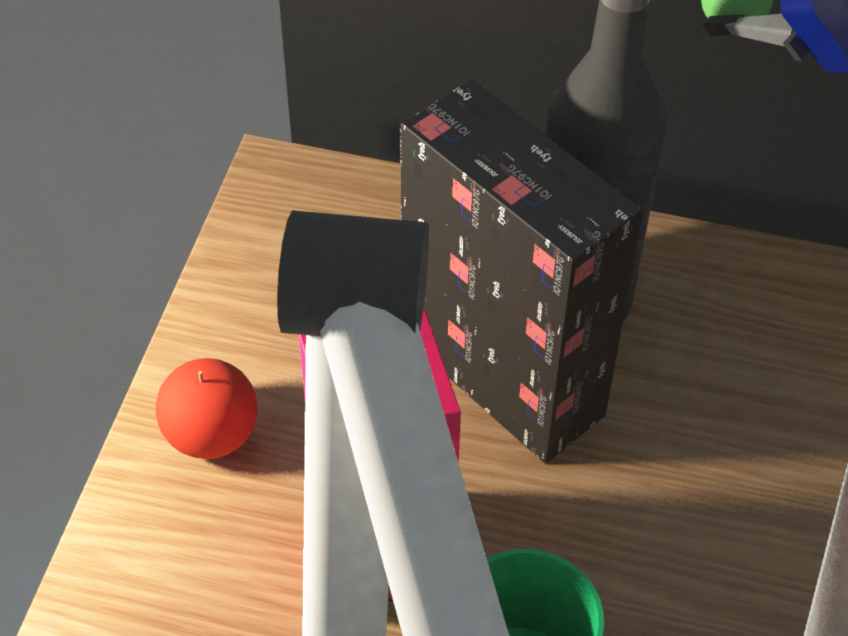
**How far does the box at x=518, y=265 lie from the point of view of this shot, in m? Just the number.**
0.906

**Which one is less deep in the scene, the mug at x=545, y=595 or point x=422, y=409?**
point x=422, y=409

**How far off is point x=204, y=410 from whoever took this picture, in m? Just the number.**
0.983

